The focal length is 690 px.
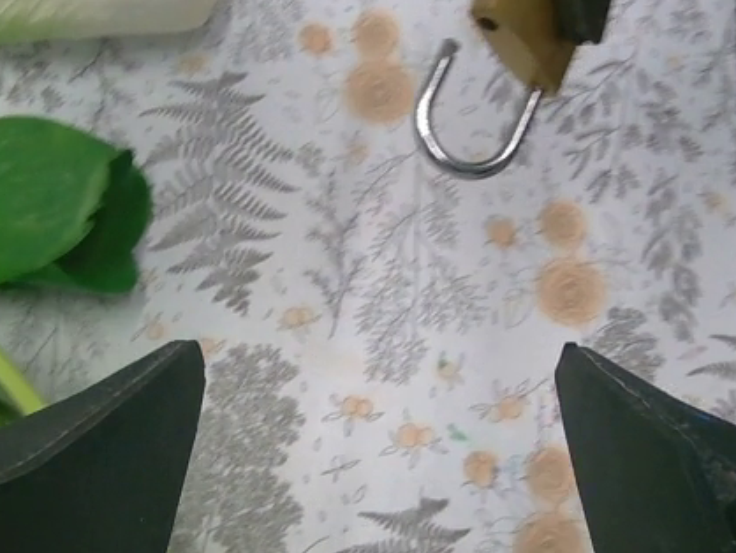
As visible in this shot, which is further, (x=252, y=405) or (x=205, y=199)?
(x=205, y=199)

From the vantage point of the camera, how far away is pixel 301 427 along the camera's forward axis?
0.386 metres

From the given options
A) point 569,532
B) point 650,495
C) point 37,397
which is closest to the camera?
point 650,495

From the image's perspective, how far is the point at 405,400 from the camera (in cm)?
39.1

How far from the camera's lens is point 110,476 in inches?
3.97

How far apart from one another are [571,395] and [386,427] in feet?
0.849

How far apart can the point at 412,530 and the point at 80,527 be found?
1.009 ft

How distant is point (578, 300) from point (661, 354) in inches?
2.25

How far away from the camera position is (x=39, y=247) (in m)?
0.345

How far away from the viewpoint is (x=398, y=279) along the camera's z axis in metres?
0.408

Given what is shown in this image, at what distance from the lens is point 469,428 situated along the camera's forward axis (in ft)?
1.269

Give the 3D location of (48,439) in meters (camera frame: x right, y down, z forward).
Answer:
(-0.042, 0.021, 0.091)

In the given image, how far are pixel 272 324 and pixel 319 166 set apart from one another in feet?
0.333

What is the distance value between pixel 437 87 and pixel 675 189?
16.2cm

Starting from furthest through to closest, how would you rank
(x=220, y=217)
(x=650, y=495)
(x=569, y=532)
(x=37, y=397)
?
(x=220, y=217) > (x=569, y=532) > (x=37, y=397) > (x=650, y=495)

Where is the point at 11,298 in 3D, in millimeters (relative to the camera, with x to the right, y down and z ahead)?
(-206, 13, 402)

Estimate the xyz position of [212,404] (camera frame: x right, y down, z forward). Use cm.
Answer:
(-8.7, 7.2, 38.9)

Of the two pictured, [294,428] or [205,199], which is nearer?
[294,428]

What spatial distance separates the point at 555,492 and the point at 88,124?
35.3 cm

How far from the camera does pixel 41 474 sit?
3.20 inches

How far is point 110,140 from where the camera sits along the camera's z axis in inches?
16.83

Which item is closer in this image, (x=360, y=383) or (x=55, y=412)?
(x=55, y=412)

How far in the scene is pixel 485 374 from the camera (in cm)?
39.5
